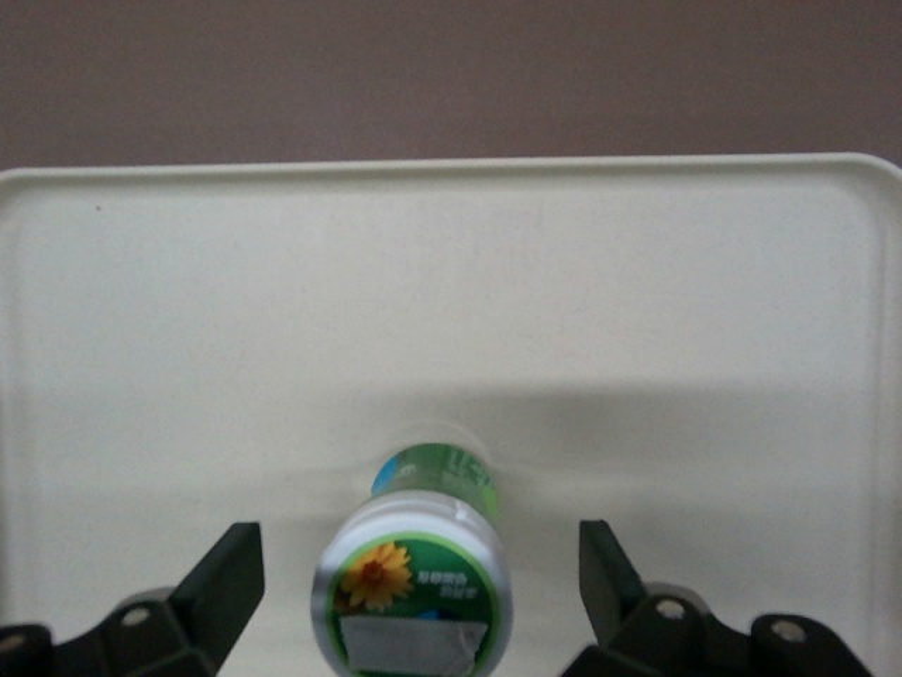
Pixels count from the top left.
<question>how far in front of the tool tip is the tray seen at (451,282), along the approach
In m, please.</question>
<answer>0.076</answer>
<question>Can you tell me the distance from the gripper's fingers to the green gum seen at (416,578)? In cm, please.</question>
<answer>1.6</answer>
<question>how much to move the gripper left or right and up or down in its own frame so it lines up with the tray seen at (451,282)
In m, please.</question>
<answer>right by 0.007 and up by 0.067</answer>
